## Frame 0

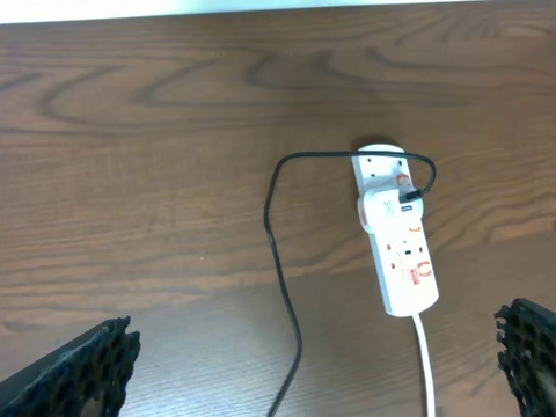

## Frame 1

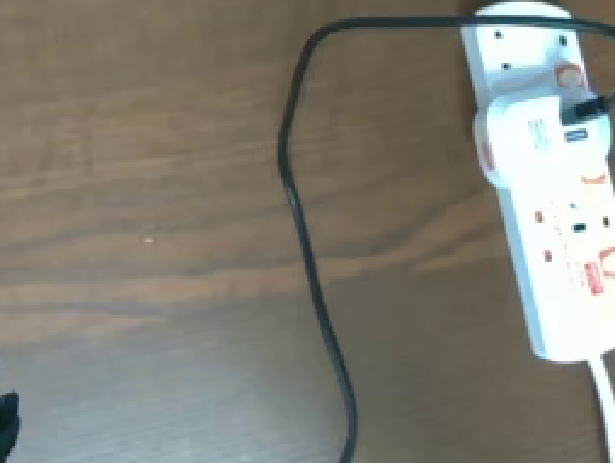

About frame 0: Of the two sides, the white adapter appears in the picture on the right.
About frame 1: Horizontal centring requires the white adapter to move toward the left.
